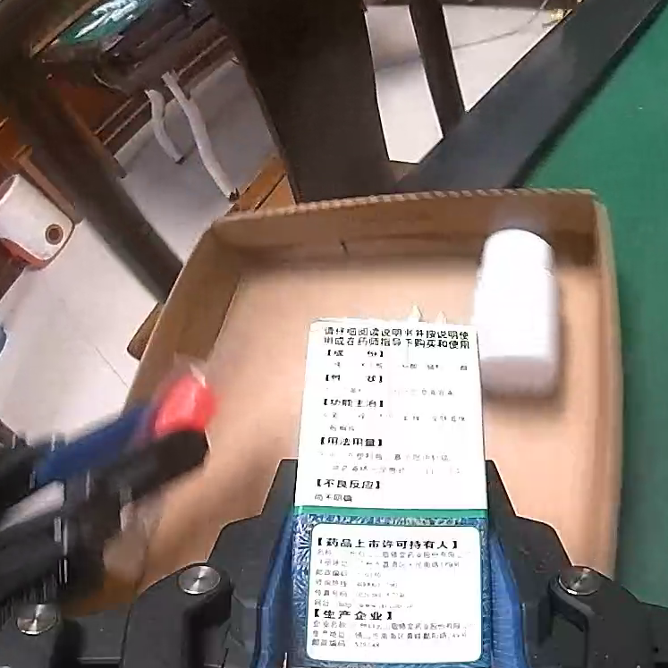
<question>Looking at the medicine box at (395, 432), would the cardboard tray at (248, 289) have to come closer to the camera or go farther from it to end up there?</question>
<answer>closer</answer>
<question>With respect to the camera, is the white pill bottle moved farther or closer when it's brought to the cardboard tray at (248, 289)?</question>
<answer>farther</answer>
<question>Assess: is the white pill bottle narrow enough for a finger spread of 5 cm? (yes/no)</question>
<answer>yes</answer>
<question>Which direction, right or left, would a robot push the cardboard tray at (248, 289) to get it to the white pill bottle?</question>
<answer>right</answer>
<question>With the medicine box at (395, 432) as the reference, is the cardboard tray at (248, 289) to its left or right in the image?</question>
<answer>left</answer>
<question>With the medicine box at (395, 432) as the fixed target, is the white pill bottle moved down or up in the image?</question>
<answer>down</answer>
